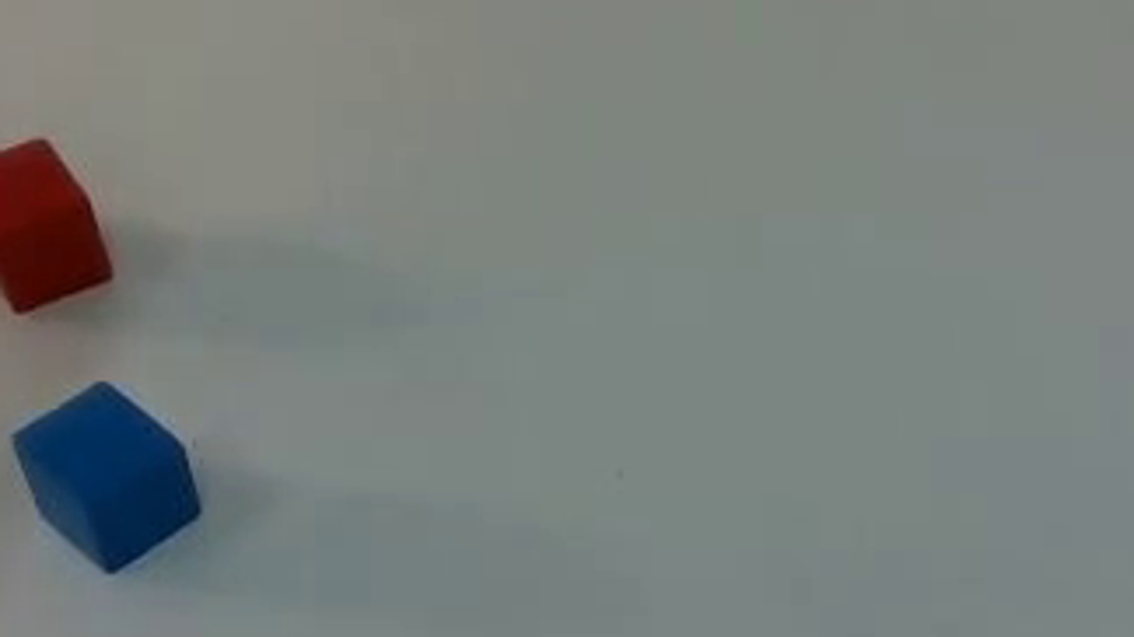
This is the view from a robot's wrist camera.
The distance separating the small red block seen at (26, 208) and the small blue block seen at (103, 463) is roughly 3.8 inches.
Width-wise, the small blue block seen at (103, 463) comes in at 1.4 inches.
